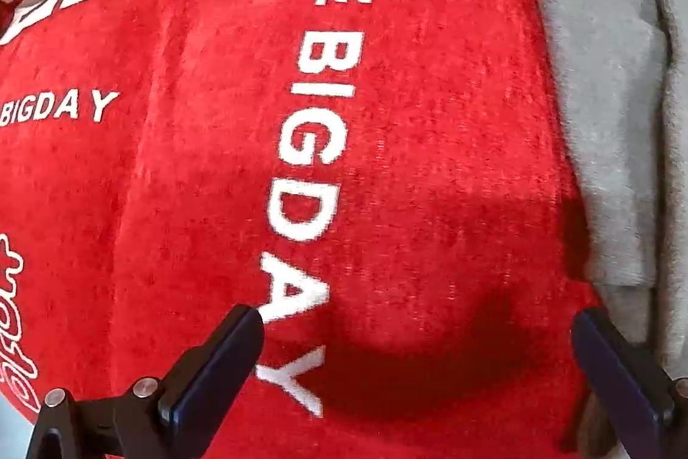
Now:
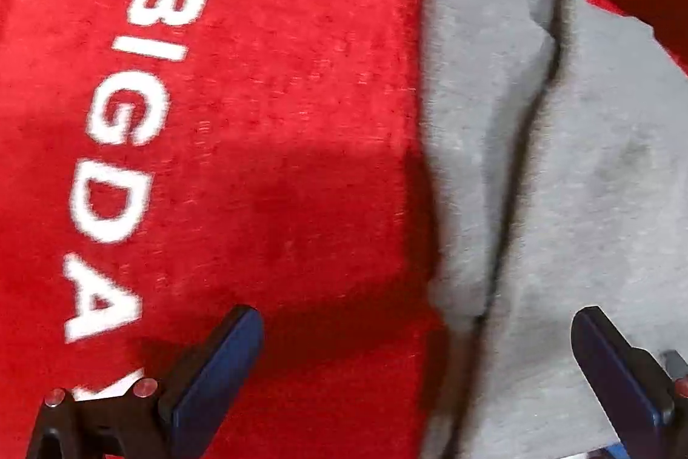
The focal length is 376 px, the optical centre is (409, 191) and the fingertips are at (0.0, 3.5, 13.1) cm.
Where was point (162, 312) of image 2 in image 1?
[349, 295]
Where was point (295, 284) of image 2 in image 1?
[467, 266]
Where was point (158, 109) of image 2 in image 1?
[339, 135]
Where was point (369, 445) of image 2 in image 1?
[531, 420]
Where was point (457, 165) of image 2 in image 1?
[595, 154]
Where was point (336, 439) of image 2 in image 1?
[500, 415]
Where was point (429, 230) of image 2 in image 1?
[581, 215]
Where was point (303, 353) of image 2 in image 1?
[474, 328]
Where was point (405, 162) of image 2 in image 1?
[554, 158]
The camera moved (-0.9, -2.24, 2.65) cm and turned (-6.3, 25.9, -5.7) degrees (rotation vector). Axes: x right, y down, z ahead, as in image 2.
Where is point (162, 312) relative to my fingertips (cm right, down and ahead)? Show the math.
Same point in image 1: (349, 295)
Lens distortion: too large to triangulate
Depth by eye ≈ 11.8 cm
Right of the camera ≈ -9.6 cm
Down from the camera ≈ 4.7 cm
From the fingertips = (right, down, depth) - fingertips = (-9.6, 4.7, 11.8) - (0.0, 3.5, 13.1) = (-9.6, 1.2, -1.3) cm
Between the fingers? no
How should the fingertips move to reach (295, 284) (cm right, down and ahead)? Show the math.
Same point in image 1: (467, 266)
Lens distortion: small
With the camera's turn undone = (467, 266) rotated by (6.3, -25.9, 5.7) degrees = (288, 222)
Shift in y = 222 - 284 = -62 px
Pixels from centre = 222 - 191 = 31 px
Depth = (focal length × move down - pixels from centre × move ahead) / shift = (376 × (-2.24) - 31 × 2.65) / (-62) = (-842.24 - 82.15) / (-62) = -924.39 / (-62) = 14.9 cm
Right of the camera ≈ -4.8 cm
Down from the camera ≈ 3.9 cm
From the fingertips = (right, down, depth) - fingertips = (-4.8, 3.9, 14.9) - (0.0, 3.5, 13.1) = (-4.8, 0.4, 1.8) cm
Between the fingers? no
